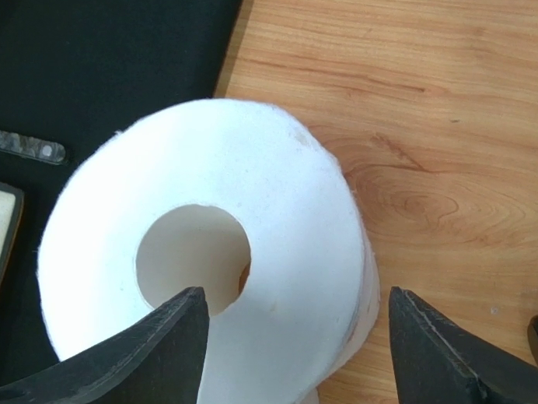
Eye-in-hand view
What's the remaining forward stroke to the metal utensil handle at x=26, y=146 in metres? Round it.
0.15 m
What's the remaining forward stroke to the black placemat at x=91, y=45 in metres? Round it.
0.20 m
What's the remaining forward stroke to the plain white roll at x=208, y=193 in metres? Round it.
0.03 m
Compared with the jaws, is the metal utensil handle at x=26, y=146 on the left or the right?
left
Please report the left/right offset of the black placemat at x=91, y=45 from the gripper. In metres, please. Round it.
left: 0.12 m
Sideways adjustment for the plain white roll at x=208, y=193 in metres? Round it.
left: 0.03 m
